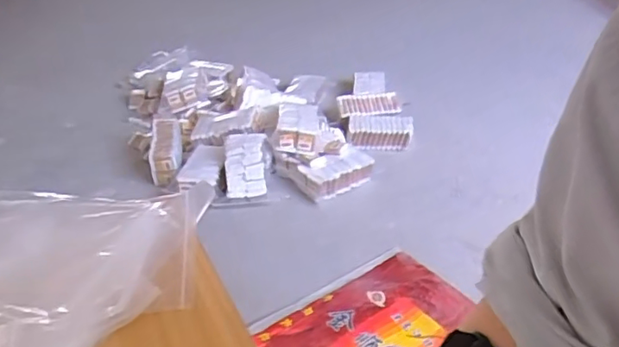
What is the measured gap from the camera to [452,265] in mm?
1566

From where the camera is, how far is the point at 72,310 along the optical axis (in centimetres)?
52.0

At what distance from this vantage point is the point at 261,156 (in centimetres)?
166.4

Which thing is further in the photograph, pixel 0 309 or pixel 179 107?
pixel 179 107

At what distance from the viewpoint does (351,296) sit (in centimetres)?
128.3

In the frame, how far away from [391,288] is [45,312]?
0.90 meters

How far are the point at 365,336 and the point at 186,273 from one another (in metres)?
0.69

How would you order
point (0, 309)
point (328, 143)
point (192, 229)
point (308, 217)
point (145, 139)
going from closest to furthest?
1. point (0, 309)
2. point (192, 229)
3. point (308, 217)
4. point (328, 143)
5. point (145, 139)

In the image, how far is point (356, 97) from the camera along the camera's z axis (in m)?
2.01

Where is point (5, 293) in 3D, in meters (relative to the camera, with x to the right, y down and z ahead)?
(-0.291, 0.115, 0.537)

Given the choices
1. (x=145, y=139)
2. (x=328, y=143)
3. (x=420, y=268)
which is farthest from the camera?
(x=145, y=139)

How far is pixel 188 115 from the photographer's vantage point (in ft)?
6.70

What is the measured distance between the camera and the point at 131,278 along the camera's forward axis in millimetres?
562

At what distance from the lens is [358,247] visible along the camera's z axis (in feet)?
5.16

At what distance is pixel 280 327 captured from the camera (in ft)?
3.97

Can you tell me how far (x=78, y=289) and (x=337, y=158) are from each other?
3.984 feet

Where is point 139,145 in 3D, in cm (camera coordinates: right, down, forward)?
(-61.1, -10.1, 201.0)

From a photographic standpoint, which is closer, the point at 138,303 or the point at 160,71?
the point at 138,303

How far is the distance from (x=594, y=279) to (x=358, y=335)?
0.94m

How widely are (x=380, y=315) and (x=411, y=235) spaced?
418 mm

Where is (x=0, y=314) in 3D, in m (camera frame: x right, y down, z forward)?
(-0.278, 0.127, 0.505)

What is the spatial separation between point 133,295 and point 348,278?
2.859ft

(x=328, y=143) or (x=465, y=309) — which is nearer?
(x=465, y=309)
